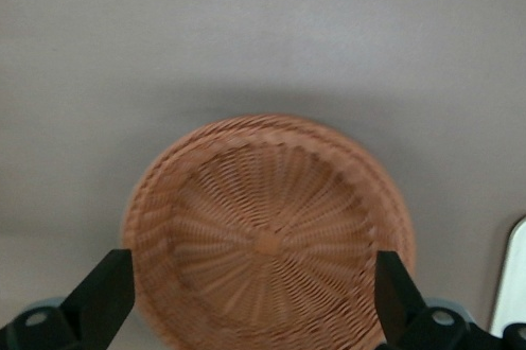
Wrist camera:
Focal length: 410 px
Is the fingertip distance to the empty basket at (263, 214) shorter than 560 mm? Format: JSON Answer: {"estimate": true}
